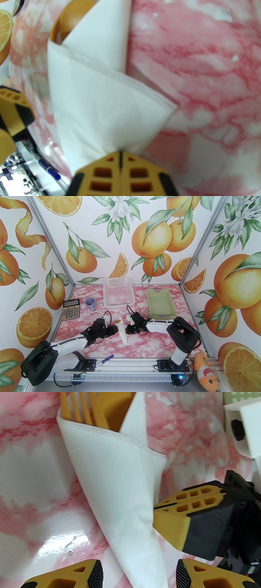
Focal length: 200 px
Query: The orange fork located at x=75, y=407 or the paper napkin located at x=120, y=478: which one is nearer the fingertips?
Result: the paper napkin
